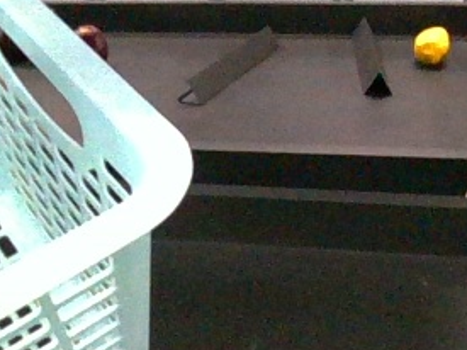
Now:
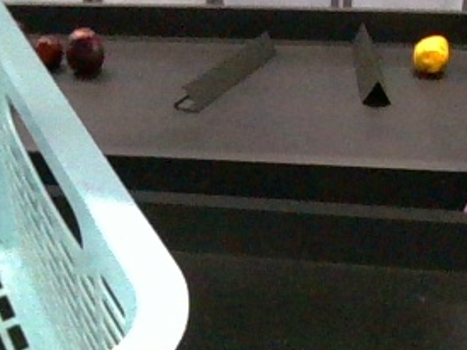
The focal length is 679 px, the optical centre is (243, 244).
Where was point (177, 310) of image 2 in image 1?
moved
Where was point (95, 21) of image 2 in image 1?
[98, 18]
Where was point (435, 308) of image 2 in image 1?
[437, 291]
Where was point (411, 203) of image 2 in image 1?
[413, 190]
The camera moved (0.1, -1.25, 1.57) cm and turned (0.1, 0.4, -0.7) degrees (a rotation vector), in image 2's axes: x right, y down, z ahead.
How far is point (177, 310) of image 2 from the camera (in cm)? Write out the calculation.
Match in image 1: it moved, so can't triangulate
Estimated depth: about 22.8 cm
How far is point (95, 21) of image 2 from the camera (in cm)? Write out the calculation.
Match in image 1: (98, 18)
Lens distortion: small
Corrected for the turn = (98, 18) rotated by (-0.1, -0.4, 0.7) degrees = (96, 17)
Shift in y = 17 - 21 = -4 px, too small to triangulate
Estimated depth: about 148.9 cm
